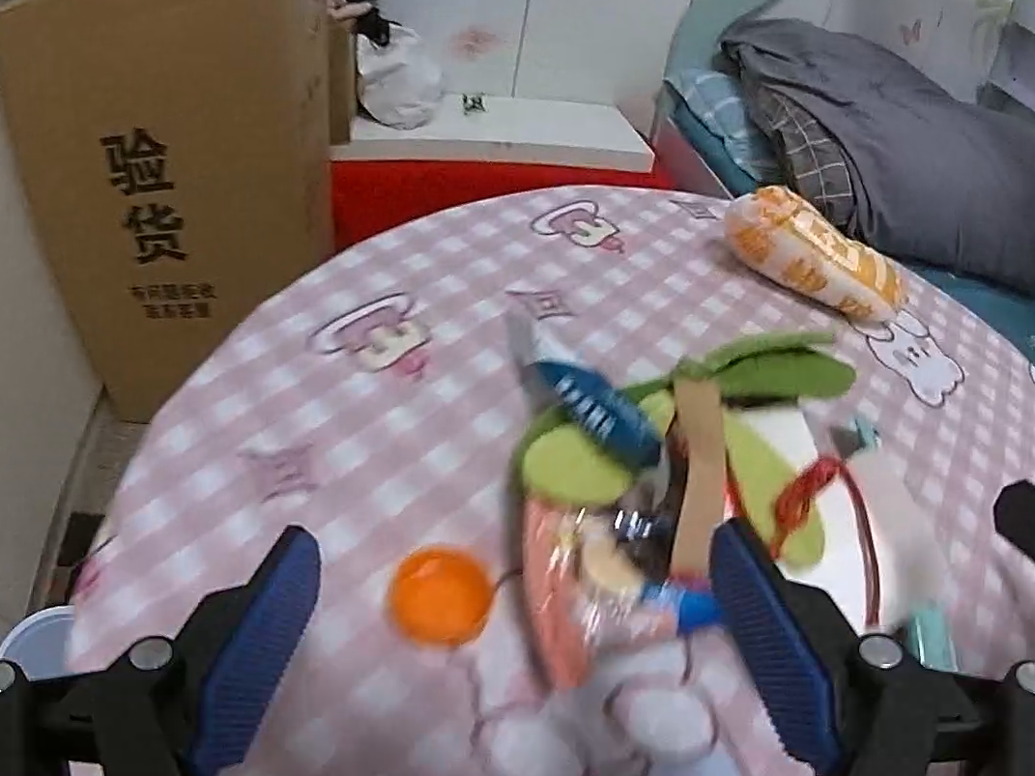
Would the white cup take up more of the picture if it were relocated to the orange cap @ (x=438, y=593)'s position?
yes
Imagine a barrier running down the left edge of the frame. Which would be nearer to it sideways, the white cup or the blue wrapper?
the white cup
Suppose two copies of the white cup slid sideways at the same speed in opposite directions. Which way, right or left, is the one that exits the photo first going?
left
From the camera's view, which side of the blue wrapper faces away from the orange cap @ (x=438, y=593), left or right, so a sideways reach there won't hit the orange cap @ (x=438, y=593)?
right
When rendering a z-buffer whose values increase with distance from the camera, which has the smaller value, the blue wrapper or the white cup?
the blue wrapper
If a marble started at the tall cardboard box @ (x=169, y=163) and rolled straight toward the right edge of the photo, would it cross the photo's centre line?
yes
